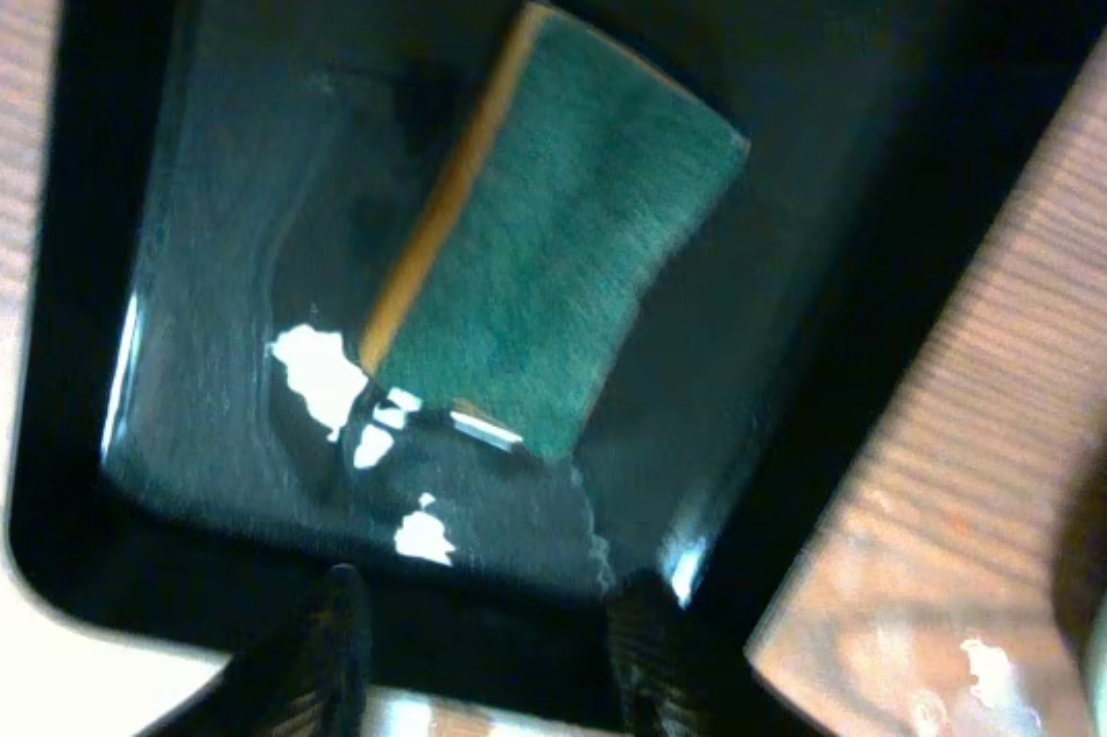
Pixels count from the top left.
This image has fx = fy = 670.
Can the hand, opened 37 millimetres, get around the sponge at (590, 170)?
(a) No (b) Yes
a
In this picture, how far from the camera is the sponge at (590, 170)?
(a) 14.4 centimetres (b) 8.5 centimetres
a
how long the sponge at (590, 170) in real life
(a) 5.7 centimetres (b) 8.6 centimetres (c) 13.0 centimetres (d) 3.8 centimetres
b
